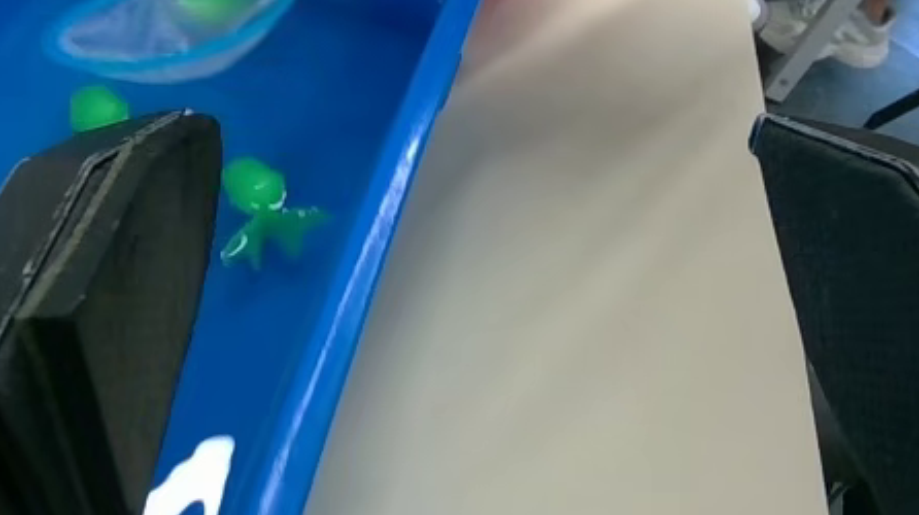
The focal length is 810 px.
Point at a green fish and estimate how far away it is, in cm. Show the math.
Position in the image: (254, 186)
Endpoints: (243, 213), (327, 216)
Apparent size = sqrt((327 - 243)**2 + (216 - 213)**2) = 84 px
Actual size ~ 2.6 cm
Distance from the camera = focal length * actual size / apparent size = 810 * 2.6 / 84 = 25.1 cm
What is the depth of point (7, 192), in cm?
6.9
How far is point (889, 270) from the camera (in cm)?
7.3
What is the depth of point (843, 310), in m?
0.080
